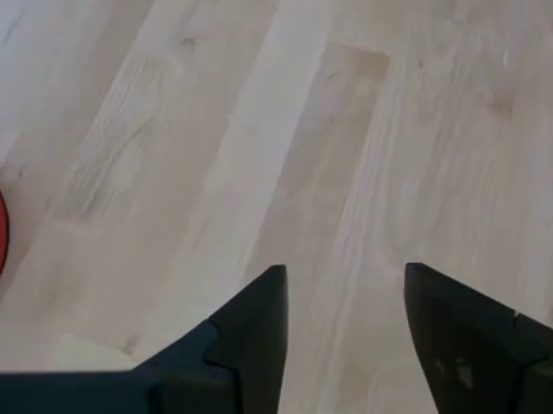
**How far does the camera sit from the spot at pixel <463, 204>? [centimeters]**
26.2 cm.

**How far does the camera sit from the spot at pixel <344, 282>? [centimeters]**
25.6 cm.

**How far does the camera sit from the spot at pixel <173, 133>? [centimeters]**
29.3 cm.

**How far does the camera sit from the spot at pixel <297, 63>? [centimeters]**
30.1 cm.

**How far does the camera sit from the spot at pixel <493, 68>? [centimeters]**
28.7 cm.

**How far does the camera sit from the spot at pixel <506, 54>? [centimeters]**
28.9 cm.

